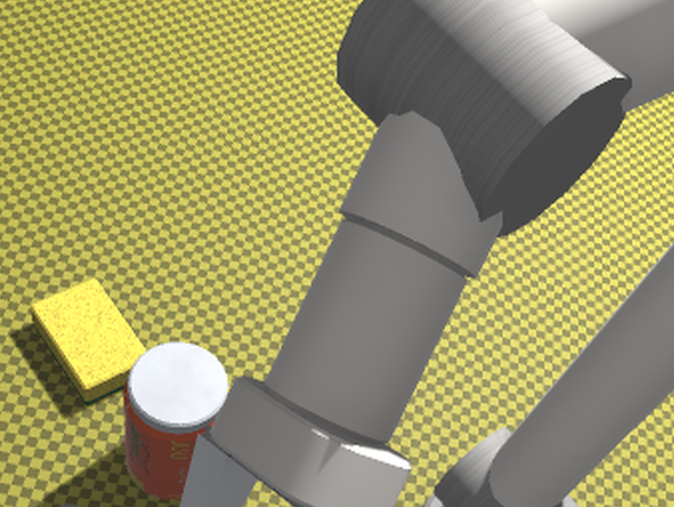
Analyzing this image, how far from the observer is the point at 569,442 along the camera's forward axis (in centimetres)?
65.5

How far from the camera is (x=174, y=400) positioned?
0.726 metres

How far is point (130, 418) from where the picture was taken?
28.86 inches

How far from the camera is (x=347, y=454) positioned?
354mm

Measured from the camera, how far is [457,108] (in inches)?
14.33

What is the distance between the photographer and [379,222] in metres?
0.373

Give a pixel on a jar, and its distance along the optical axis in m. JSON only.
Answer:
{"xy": [170, 414], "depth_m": 0.718}

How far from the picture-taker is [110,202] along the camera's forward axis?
3.304ft
